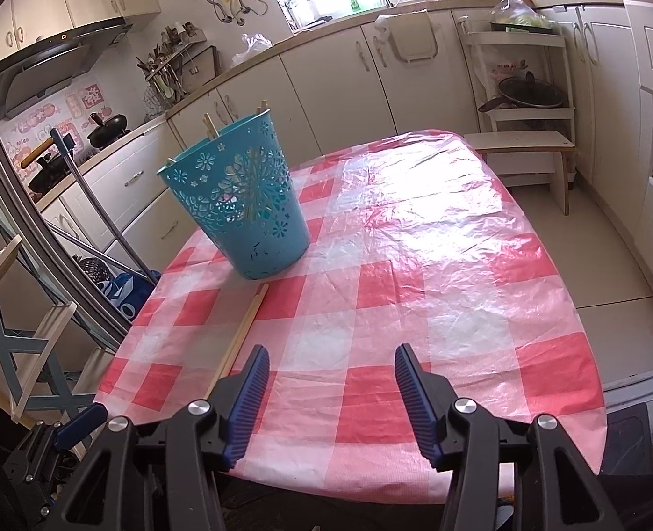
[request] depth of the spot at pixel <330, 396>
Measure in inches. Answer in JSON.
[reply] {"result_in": 7.0}
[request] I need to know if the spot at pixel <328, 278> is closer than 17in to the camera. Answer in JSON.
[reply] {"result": true}
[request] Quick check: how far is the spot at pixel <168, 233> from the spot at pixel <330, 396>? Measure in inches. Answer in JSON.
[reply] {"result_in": 56.4}
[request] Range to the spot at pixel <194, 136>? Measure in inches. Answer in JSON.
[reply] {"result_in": 54.1}
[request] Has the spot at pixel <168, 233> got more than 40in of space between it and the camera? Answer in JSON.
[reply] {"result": true}
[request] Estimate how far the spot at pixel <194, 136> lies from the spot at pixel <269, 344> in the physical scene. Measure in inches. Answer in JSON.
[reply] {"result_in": 60.9}
